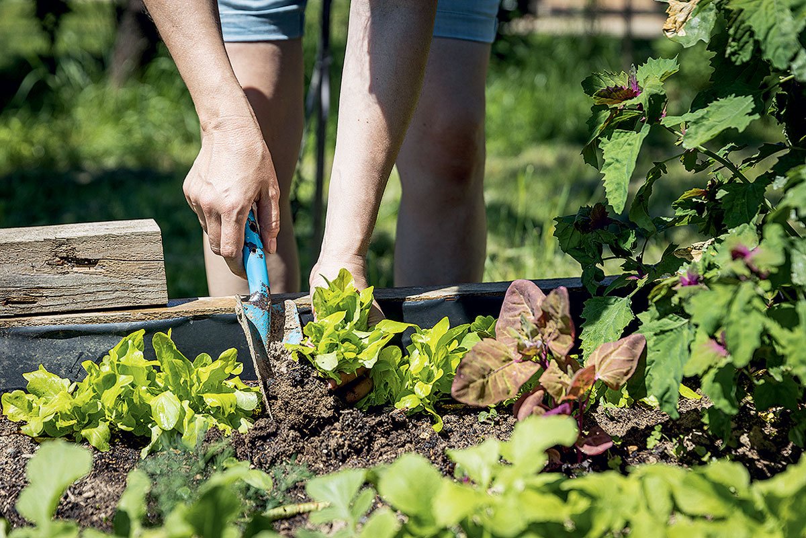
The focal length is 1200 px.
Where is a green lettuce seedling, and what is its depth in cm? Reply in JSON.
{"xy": [424, 368], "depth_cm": 121.5}
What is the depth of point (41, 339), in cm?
125.4
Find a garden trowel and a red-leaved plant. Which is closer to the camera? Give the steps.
Garden trowel: pixel (262, 309), depth: about 123.8 cm
Red-leaved plant: pixel (549, 352), depth: about 111.2 cm
Depths: 111.2 < 123.8
Closer: red-leaved plant
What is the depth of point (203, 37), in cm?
120.1
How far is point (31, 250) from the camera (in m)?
1.232
